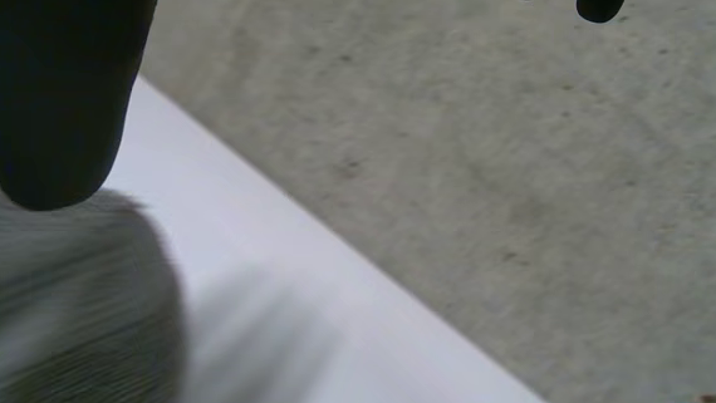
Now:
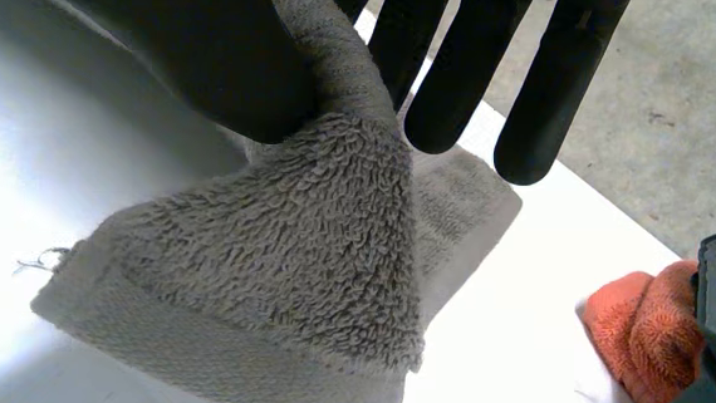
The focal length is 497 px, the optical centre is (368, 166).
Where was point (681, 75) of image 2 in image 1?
[530, 216]
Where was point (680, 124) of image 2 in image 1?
[533, 264]
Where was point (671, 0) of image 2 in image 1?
[516, 143]
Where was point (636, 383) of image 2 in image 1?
out of view
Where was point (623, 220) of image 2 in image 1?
[485, 366]
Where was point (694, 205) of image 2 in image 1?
[551, 344]
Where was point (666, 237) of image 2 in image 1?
[528, 378]
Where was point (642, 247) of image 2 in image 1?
[504, 402]
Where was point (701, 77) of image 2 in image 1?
[548, 218]
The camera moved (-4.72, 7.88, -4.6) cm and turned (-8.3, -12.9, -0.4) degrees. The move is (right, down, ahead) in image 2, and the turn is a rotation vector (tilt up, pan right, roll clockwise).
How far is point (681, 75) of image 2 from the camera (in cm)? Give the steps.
Match in image 1: (530, 216)
Lens distortion: small
Without the rotation = (530, 216) rotated by (8.3, 12.9, 0.4) degrees = (665, 147)
Parallax in y = 147 − 75 = 72 px
Pixels from centre = 147 − 166 = -19 px
Depth = (focal length × move down − pixels from centre × move ahead) ÷ parallax = (497 × 7.88 − (-19) × (-4.6)) ÷ 72 = (3916.36 − 87.4) ÷ 72 = 3828.96 ÷ 72 = 53.2 cm
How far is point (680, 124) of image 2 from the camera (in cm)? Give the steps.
Match in image 1: (533, 264)
Lens distortion: small
Without the rotation = (533, 264) rotated by (8.3, 12.9, 0.4) degrees = (665, 199)
Parallax in y = 199 − 124 = 75 px
Pixels from centre = 199 − 166 = 33 px
Depth = (focal length × move down − pixels from centre × move ahead) ÷ parallax = (497 × 7.88 − 33 × (-4.6)) ÷ 75 = (3916.36 − (-151.8)) ÷ 75 = 4068.16 ÷ 75 = 54.2 cm
